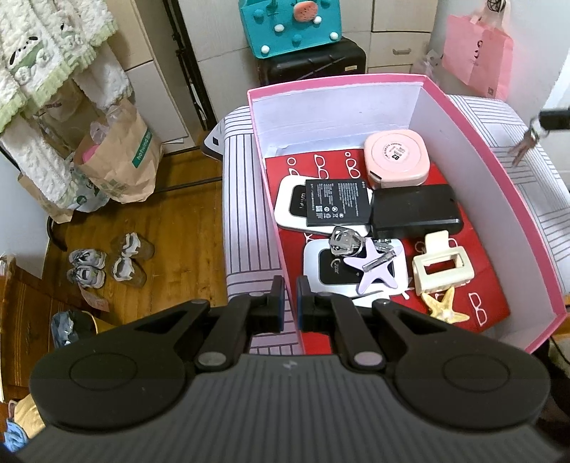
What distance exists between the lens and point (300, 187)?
10.89 inches

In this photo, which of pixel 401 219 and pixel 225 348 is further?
pixel 401 219

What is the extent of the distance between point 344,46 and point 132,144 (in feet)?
2.776

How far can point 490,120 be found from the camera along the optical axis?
0.370m

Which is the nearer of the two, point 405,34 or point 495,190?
point 495,190

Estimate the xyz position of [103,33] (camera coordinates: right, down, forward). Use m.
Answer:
(-0.596, -0.602, 0.533)

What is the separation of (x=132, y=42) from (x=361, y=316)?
115.9 cm

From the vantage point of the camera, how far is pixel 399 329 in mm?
72

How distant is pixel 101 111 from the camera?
2.682 ft

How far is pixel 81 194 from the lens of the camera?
0.854 metres

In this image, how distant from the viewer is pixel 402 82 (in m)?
0.254

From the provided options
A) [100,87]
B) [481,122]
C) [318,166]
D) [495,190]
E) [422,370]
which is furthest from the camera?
[100,87]

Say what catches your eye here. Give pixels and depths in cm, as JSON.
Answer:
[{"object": "yellow starfish", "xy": [445, 308], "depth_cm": 20.0}, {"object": "black battery", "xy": [337, 203], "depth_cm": 26.0}, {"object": "black pack", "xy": [415, 212], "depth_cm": 23.1}, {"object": "pink square case", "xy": [395, 157], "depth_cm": 26.9}, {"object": "pink box", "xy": [492, 167], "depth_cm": 18.8}, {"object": "lilac star clip", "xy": [374, 265], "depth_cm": 21.7}]

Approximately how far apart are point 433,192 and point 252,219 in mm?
195

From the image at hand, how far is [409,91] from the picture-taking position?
0.265 meters

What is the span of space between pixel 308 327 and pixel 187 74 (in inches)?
50.88

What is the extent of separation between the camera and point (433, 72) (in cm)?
97.1

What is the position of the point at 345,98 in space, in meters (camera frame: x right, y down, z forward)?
(0.063, -0.134, 0.266)
